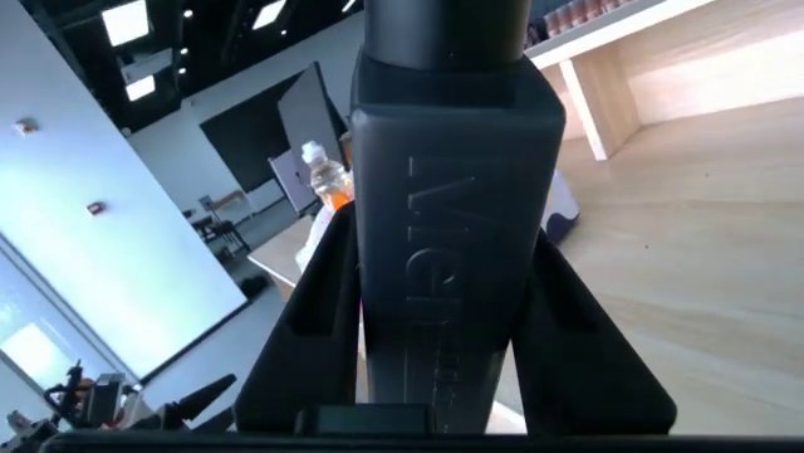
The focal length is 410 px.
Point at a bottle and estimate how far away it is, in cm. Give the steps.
Location: (331, 181)
Edge pixels: (311, 183), (340, 164)
Span in the image = √((340 − 311)² + (183 − 164)²) = 35 px
Real span ≈ 6.4 cm
Depth = focal length × real span / span in the image = 410 × 6.4 / 35 = 75.0 cm
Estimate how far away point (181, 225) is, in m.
3.707
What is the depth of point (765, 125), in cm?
47.2
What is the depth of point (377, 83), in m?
0.068
